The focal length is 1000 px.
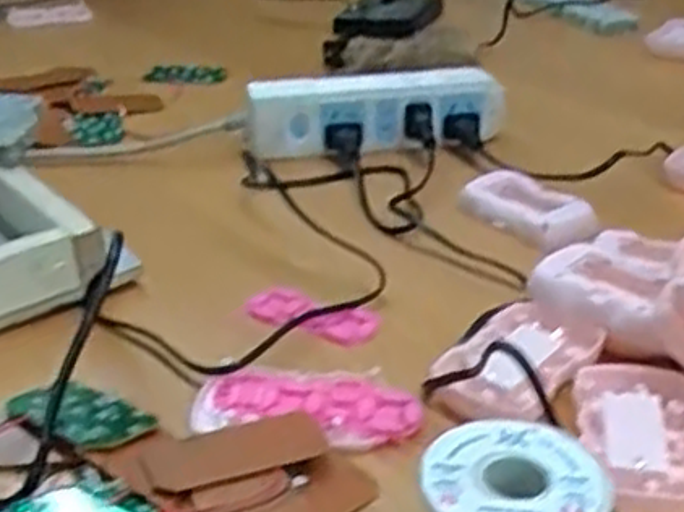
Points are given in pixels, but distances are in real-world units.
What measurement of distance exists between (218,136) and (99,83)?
21.2cm

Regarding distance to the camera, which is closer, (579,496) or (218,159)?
(579,496)

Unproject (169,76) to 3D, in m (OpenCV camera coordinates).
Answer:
(-0.162, -0.168, 0.946)

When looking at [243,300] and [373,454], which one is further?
[243,300]

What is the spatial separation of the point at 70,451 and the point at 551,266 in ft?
0.832

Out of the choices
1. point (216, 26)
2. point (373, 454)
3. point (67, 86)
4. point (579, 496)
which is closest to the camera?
point (579, 496)

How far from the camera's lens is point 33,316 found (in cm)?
54.3

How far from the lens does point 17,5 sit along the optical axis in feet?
3.878

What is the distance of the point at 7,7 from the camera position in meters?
1.183

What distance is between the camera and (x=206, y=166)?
0.737m

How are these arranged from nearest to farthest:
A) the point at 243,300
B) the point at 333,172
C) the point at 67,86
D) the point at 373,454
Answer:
the point at 373,454, the point at 243,300, the point at 333,172, the point at 67,86

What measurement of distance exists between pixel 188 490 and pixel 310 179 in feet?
1.128

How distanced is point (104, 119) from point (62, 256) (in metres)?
0.312

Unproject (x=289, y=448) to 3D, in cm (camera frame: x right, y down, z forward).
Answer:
(-2.2, 8.1, 42.4)

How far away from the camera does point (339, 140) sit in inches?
29.07

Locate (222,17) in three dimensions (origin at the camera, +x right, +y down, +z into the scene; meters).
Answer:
(-0.132, -0.266, 1.117)

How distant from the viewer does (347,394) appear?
1.530 feet

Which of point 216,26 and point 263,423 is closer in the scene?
point 263,423

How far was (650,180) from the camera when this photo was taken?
676mm

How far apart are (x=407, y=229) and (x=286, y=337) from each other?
0.144 metres

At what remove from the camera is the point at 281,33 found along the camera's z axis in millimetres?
1106

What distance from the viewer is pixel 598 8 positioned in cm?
110.7

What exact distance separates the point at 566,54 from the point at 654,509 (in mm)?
704
